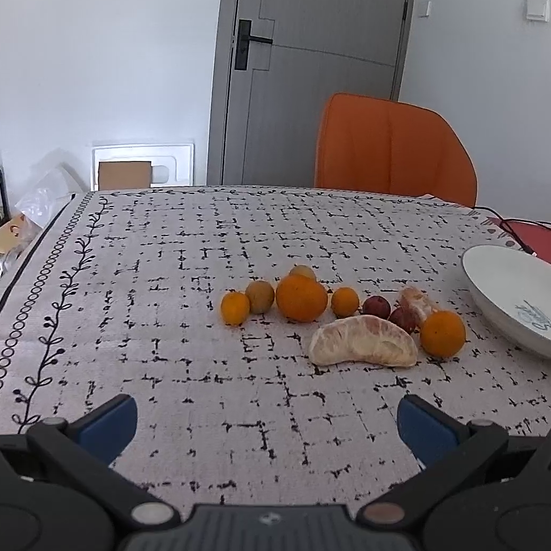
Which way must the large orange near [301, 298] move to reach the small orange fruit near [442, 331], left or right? right
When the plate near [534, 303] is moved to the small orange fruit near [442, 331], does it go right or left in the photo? left
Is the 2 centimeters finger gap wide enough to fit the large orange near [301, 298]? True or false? false
